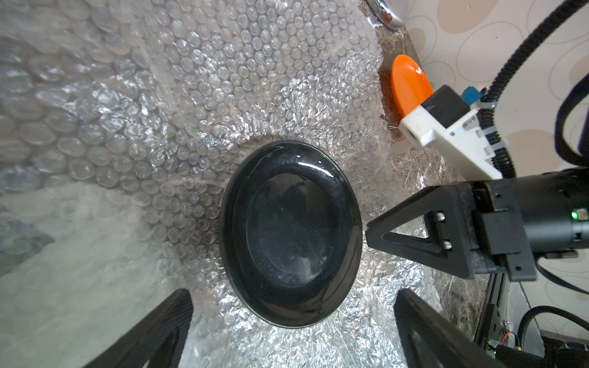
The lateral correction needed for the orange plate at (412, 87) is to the right.
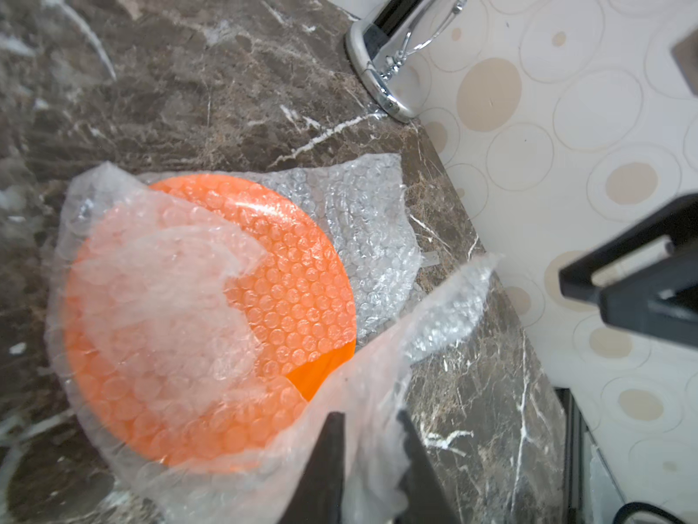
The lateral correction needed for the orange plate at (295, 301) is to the left.
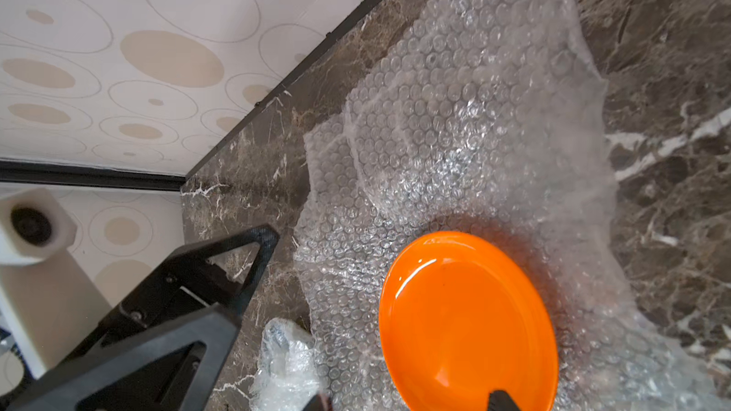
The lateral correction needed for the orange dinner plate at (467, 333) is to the right.
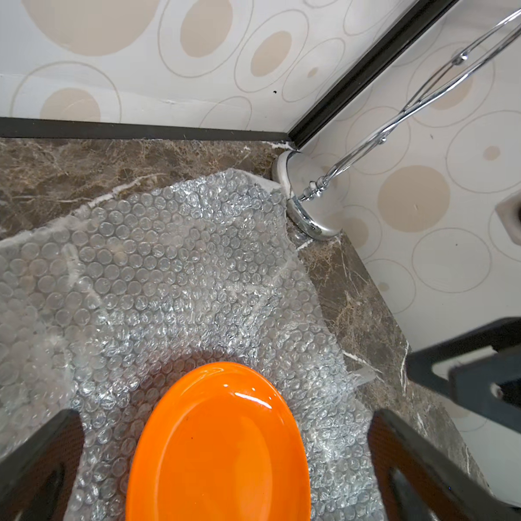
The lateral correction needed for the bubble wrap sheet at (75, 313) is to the left.
